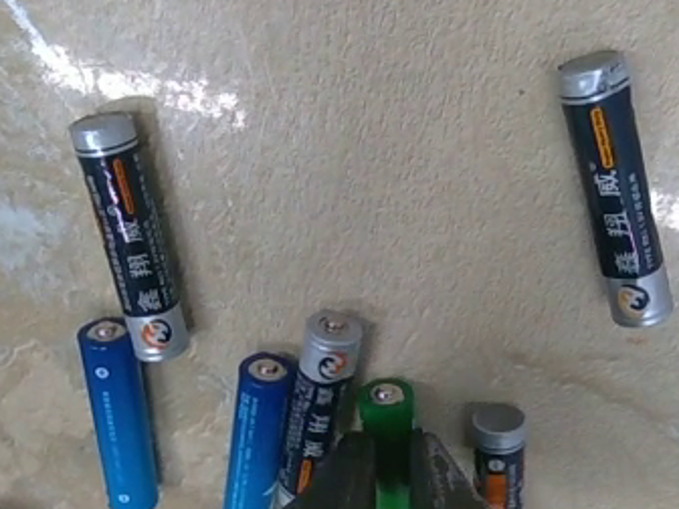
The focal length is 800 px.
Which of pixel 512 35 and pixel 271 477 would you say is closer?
pixel 512 35

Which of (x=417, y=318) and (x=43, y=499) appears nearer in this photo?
(x=417, y=318)

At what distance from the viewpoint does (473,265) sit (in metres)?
0.134

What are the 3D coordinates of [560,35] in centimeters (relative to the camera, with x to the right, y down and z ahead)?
(3.2, -3.1, 11.6)

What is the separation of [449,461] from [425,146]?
0.163ft

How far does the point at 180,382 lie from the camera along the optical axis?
15.5 centimetres

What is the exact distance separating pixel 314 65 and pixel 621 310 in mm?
61

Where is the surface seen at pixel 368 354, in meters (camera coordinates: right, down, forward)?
(0.005, 0.018, 0.145)

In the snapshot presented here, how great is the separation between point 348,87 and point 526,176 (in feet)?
0.101

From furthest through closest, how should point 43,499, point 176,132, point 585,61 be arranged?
1. point 43,499
2. point 176,132
3. point 585,61

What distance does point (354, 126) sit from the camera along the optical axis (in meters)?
0.127

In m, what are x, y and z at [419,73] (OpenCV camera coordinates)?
(0.012, -0.027, 0.122)

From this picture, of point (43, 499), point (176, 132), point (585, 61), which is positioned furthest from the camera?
point (43, 499)

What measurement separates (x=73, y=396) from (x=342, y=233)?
2.68 inches

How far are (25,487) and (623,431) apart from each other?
0.422 feet

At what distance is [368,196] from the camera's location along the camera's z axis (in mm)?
132

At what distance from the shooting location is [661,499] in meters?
0.148

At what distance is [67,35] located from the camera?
0.130 meters

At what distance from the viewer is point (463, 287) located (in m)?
0.136

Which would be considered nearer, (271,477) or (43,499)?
(271,477)

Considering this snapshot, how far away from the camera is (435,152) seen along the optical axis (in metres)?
0.127

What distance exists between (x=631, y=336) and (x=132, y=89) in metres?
0.092

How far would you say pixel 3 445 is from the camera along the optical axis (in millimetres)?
171
